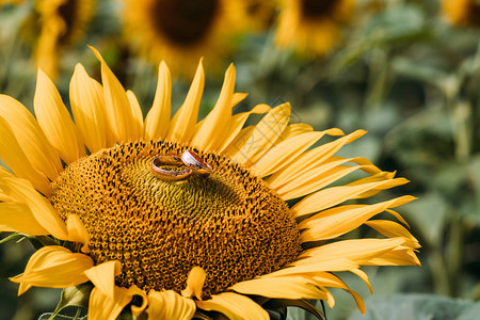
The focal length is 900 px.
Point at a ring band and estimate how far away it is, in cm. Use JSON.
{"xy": [169, 172], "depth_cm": 44.7}
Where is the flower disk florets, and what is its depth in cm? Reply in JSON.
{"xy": [176, 218], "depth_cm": 42.8}
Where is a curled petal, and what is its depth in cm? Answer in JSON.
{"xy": [57, 121], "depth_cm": 46.8}
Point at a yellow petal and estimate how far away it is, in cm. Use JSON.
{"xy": [339, 195], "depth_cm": 46.5}
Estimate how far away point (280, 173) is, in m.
0.503
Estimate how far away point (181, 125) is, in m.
0.515
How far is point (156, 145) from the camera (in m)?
0.484
